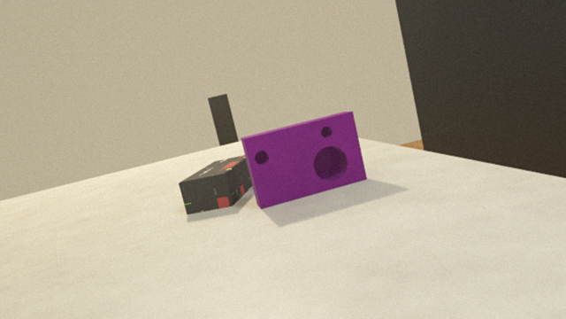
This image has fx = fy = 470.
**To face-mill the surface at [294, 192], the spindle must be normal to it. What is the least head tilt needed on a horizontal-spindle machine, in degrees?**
0

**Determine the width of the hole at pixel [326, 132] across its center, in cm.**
1

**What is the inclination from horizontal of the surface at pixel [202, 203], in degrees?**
90

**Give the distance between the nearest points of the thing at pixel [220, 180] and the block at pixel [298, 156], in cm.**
3

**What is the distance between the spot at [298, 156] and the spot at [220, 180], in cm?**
10

